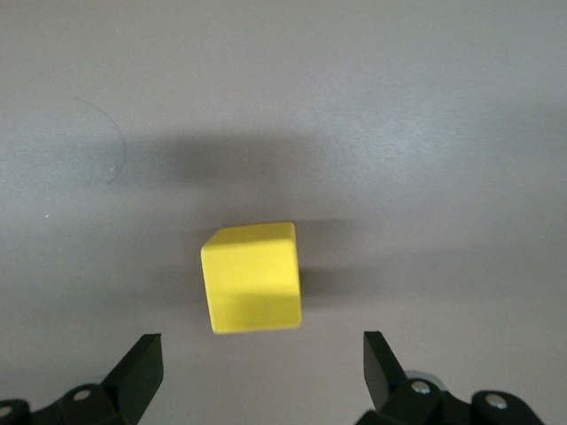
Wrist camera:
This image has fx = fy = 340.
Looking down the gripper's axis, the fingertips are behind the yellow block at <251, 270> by 23 millimetres.
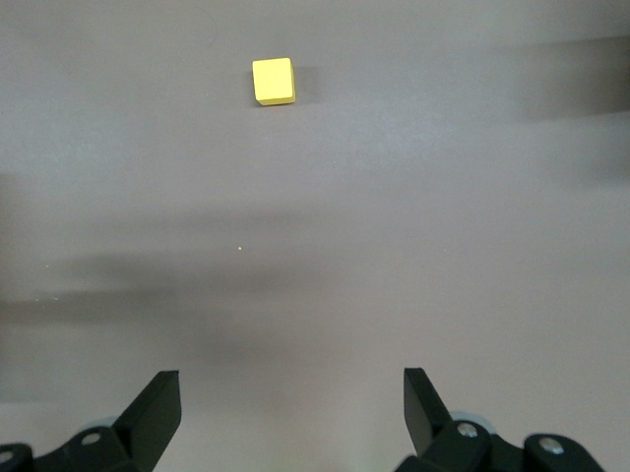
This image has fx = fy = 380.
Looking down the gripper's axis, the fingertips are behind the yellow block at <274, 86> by 359 millimetres.
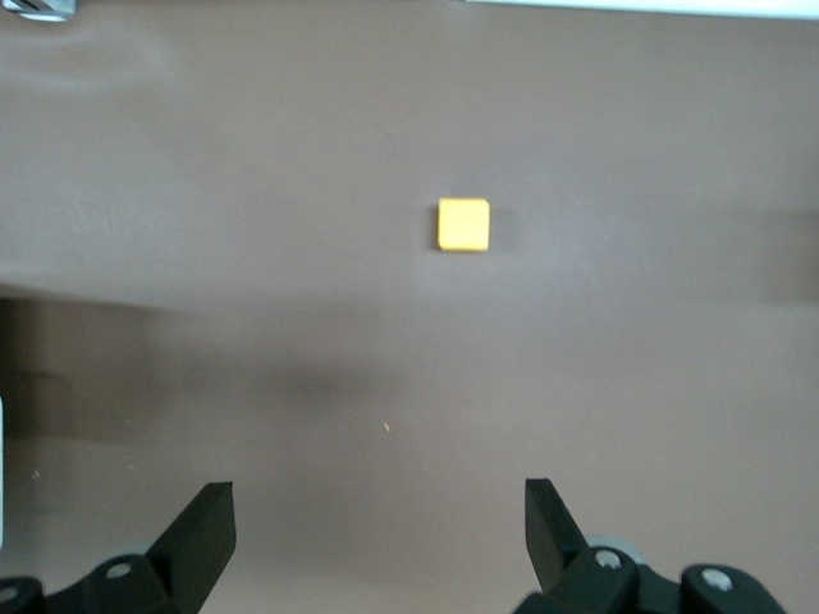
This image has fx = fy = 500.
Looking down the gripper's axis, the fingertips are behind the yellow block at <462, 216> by 361 millimetres.
